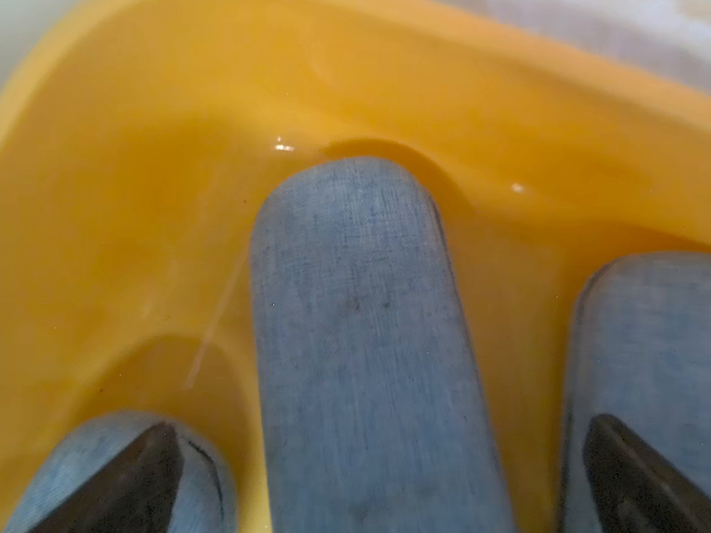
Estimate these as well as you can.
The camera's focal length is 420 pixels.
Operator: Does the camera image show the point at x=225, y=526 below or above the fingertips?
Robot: below
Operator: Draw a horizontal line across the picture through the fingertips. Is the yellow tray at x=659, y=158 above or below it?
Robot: above
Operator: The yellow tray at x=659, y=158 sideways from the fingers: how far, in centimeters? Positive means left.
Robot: -6.8
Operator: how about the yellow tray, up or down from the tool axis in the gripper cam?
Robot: up
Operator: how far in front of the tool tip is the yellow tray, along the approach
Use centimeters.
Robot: 3.9
